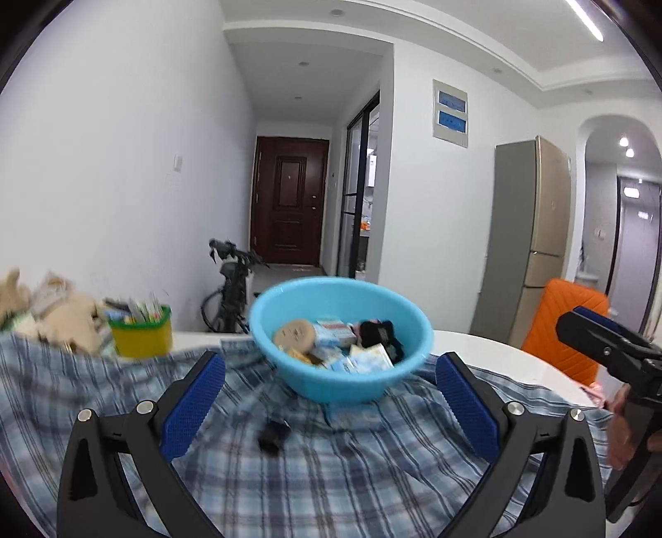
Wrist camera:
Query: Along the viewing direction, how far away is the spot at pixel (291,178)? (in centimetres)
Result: 392.2 cm
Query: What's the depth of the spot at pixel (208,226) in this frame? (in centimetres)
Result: 182.3 cm
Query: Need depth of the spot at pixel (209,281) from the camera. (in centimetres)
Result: 193.5 cm
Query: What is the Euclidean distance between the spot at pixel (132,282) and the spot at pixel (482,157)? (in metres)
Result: 2.336 m
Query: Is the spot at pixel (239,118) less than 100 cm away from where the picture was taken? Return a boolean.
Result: False
